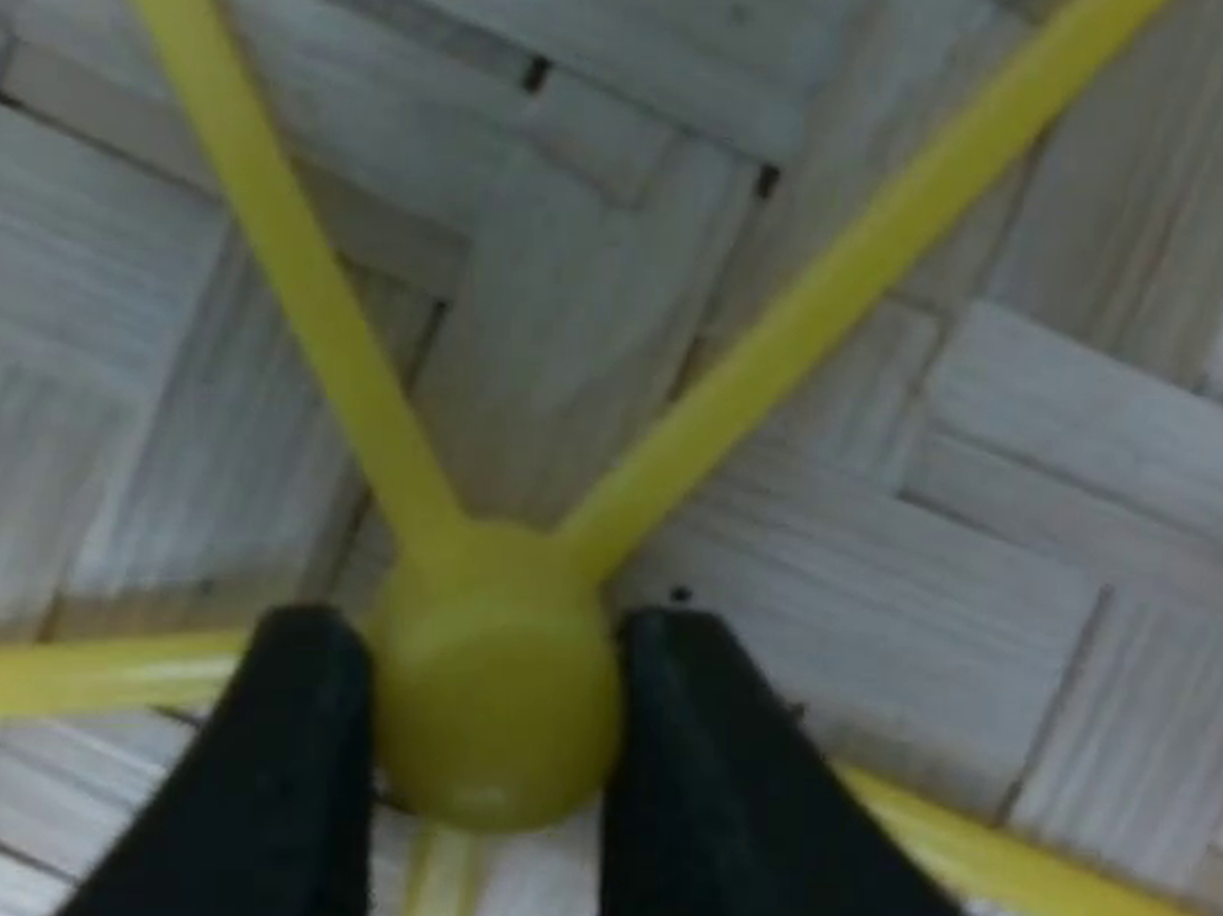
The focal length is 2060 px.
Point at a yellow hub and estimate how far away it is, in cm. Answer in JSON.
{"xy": [493, 621], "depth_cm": 10.9}
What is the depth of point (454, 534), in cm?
11.8
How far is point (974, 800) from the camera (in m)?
0.125
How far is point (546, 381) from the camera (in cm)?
12.4
